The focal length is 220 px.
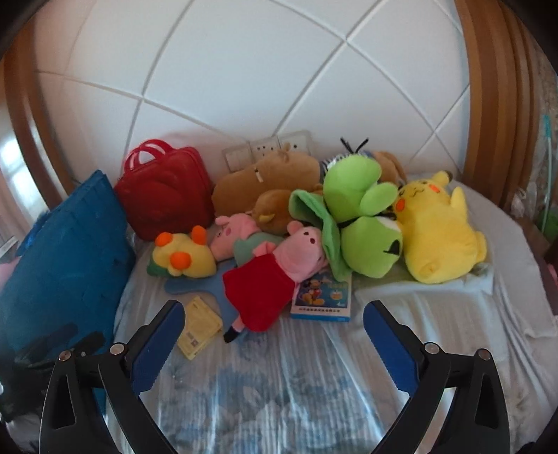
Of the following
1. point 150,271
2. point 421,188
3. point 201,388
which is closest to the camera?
point 201,388

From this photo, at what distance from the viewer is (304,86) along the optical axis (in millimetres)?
499

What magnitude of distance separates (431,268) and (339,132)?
0.460 metres

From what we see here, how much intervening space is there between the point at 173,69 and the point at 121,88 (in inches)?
7.18

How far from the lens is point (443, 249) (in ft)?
0.872

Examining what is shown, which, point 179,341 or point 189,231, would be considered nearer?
point 179,341

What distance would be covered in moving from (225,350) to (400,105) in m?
0.764

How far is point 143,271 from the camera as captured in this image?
0.513 metres

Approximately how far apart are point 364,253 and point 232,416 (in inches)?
12.45

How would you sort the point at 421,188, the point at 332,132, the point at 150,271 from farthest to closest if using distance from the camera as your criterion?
the point at 332,132, the point at 150,271, the point at 421,188

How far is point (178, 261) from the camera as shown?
40.0 centimetres

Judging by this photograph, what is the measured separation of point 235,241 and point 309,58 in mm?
502

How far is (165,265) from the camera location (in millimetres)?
422

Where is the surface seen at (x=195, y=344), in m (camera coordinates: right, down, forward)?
(-0.148, 0.207, 0.330)

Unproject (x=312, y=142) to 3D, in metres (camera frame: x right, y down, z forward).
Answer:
(0.097, -0.244, 0.599)

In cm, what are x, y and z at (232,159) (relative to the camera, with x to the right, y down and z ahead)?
(-13.6, -19.9, 61.1)

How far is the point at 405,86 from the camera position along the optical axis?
0.475 m

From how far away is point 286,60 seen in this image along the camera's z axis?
1.482ft

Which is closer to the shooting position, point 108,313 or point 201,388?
point 201,388

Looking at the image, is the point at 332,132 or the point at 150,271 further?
the point at 332,132

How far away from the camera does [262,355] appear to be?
0.303 metres

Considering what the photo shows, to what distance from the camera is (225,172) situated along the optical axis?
25.43 inches

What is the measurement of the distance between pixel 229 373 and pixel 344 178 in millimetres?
361
